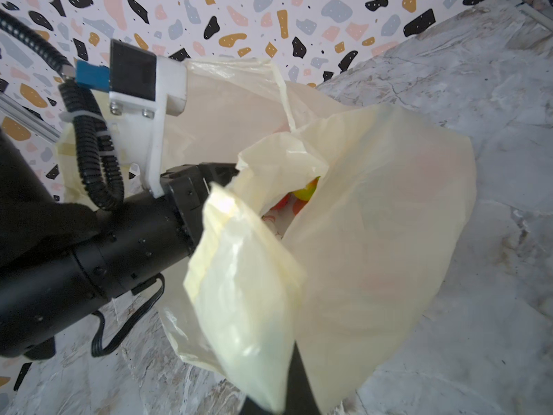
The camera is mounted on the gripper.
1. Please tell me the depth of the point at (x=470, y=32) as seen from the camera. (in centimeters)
40.1 cm.
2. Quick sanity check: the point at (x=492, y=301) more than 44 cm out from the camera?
No.
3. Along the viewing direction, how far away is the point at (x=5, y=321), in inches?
4.6 in.
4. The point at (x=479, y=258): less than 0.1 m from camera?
No.
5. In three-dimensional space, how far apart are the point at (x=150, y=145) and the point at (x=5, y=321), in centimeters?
11.1 cm.
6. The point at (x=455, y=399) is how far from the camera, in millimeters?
197 mm.
